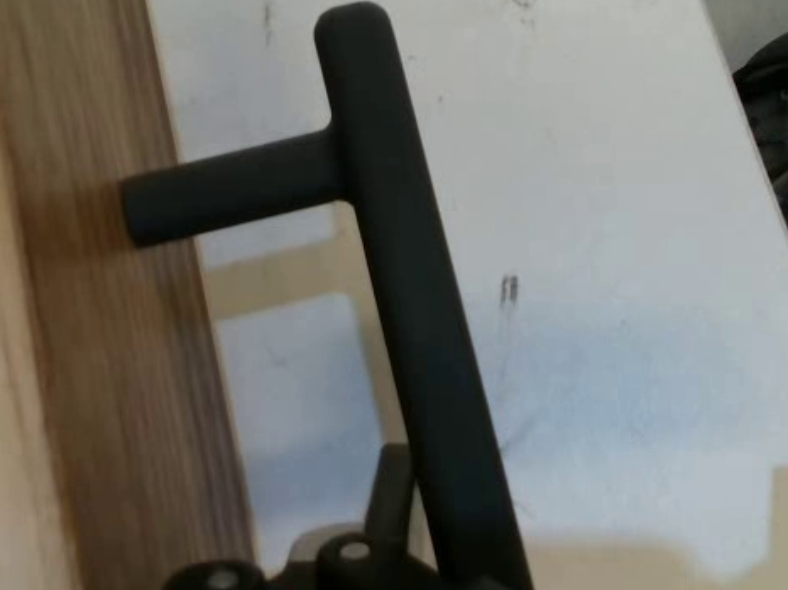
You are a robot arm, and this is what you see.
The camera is 24.8 cm above the table.
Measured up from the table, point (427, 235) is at 8.4 cm.
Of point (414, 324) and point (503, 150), point (414, 324) is higher.
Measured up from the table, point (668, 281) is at 0.0 cm.
